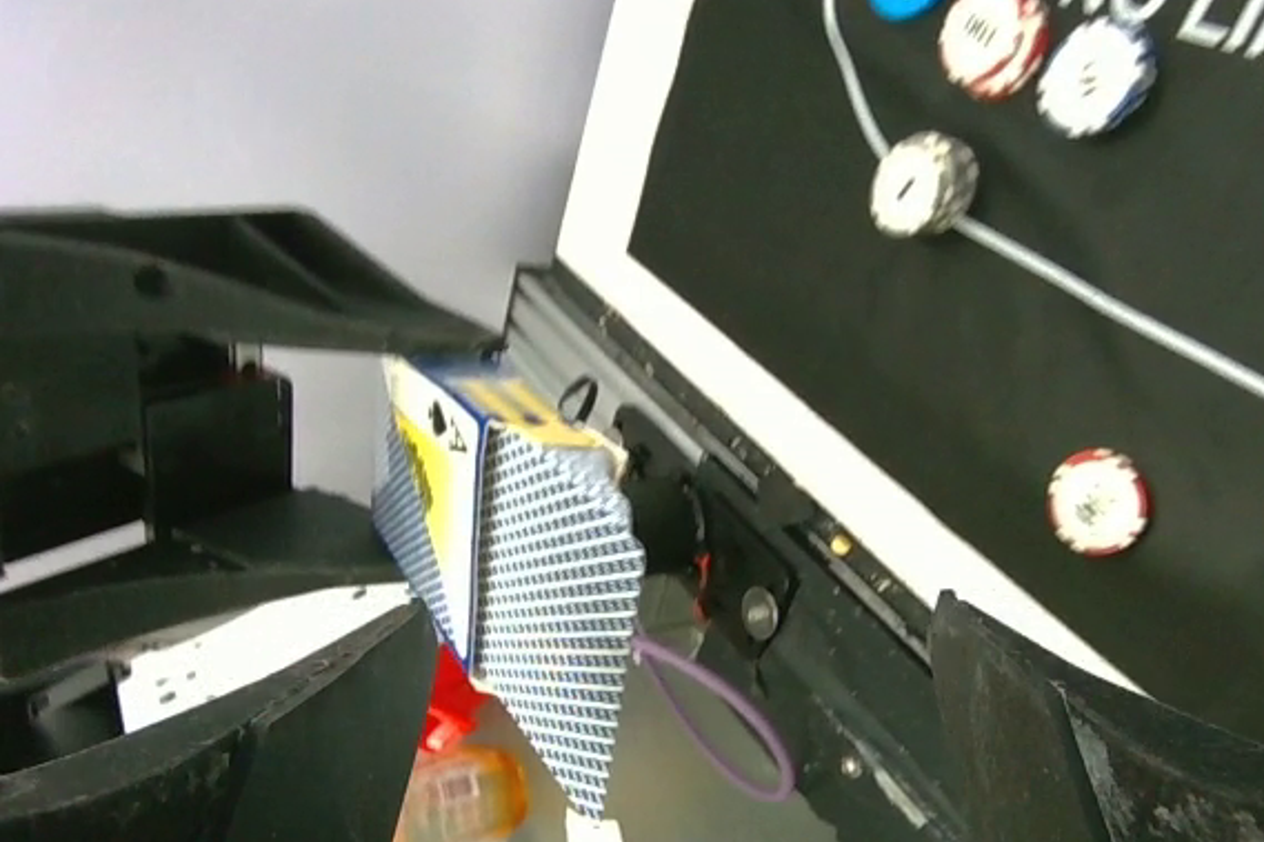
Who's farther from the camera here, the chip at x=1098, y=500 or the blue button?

blue button

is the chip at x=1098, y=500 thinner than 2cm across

no

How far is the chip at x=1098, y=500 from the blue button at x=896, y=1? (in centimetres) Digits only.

24.9

